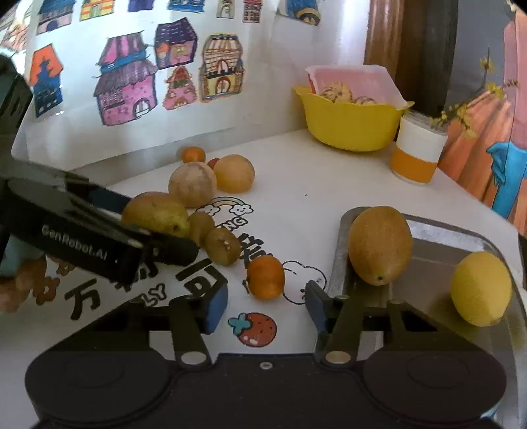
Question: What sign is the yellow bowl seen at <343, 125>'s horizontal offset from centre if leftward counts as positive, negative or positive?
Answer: Negative

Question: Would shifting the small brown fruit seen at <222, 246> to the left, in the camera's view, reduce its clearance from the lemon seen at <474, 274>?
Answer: No

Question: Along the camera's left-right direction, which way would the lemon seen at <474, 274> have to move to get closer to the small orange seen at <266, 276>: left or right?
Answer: Left

